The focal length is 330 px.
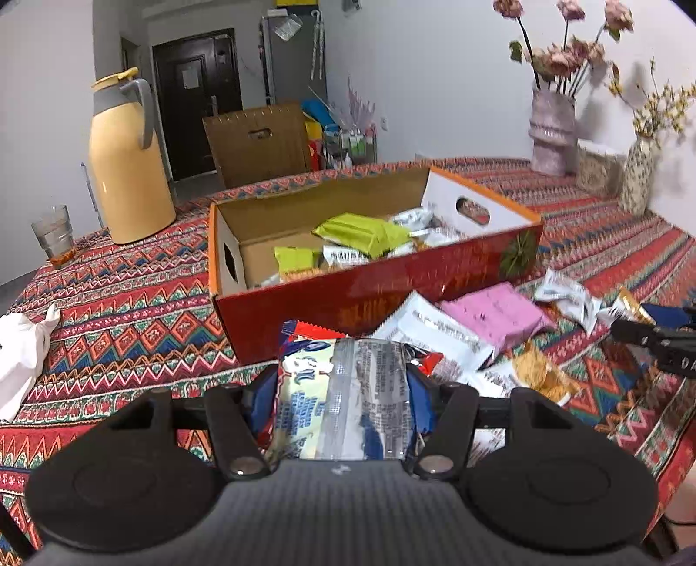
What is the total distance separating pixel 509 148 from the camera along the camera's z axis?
1005 mm

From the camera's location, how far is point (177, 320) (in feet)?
1.005

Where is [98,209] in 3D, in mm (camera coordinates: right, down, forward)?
(-2062, -693, 2116)

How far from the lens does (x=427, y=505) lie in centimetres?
4.8

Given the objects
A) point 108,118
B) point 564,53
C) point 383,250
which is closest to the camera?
point 383,250

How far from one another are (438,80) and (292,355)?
5.118 ft

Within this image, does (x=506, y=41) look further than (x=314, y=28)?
No

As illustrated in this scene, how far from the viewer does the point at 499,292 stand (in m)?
0.278

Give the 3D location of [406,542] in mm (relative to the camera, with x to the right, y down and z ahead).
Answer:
(10, 39, 39)

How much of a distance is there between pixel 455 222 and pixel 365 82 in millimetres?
2026

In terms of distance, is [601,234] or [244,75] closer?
[601,234]

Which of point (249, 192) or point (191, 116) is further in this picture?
point (191, 116)

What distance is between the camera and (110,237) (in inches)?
21.46

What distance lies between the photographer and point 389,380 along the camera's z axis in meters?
0.133

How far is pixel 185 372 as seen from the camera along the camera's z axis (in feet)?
0.808

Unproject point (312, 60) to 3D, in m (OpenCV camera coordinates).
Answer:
(-0.289, -2.151, 2.477)

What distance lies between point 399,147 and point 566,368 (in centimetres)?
181.8

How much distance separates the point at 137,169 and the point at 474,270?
53.7cm

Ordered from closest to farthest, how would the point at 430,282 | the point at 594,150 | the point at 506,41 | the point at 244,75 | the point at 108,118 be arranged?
the point at 430,282, the point at 108,118, the point at 594,150, the point at 506,41, the point at 244,75

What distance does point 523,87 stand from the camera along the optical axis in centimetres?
82.4

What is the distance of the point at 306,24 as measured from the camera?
225.3cm

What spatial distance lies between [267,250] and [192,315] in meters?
0.141

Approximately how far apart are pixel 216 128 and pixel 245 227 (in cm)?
84.1
